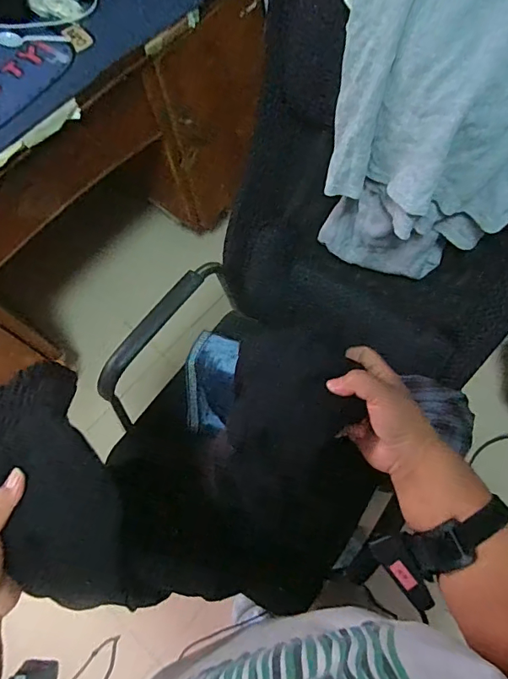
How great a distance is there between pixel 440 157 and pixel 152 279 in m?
1.285

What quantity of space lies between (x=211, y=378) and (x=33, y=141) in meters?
0.535

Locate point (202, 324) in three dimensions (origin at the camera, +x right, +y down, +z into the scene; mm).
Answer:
(-162, -46, 1525)

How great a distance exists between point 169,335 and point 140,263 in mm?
280

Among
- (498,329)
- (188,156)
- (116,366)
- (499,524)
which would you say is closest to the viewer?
(499,524)

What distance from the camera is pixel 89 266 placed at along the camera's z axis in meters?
1.573

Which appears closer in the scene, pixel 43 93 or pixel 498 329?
pixel 498 329

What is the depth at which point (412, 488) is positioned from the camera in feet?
1.350

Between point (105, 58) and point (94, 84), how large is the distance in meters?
0.051

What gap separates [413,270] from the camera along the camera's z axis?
688 mm

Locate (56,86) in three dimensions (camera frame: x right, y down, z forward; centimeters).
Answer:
(-34.4, -44.3, 86.0)

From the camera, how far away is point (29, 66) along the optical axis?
0.878 metres

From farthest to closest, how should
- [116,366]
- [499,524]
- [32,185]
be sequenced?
[32,185] → [116,366] → [499,524]

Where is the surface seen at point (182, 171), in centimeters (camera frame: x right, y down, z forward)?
(-17.9, -42.9, 123.0)

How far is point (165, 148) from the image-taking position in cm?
116.1

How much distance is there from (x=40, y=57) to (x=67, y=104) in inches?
4.33

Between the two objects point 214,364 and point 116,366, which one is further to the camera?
point 214,364

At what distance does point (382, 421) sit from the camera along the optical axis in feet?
1.383

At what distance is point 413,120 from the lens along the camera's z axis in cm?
46.8

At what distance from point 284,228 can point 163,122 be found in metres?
0.478

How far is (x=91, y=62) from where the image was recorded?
884 millimetres

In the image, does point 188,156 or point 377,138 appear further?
point 188,156

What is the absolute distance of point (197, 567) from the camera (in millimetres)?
904
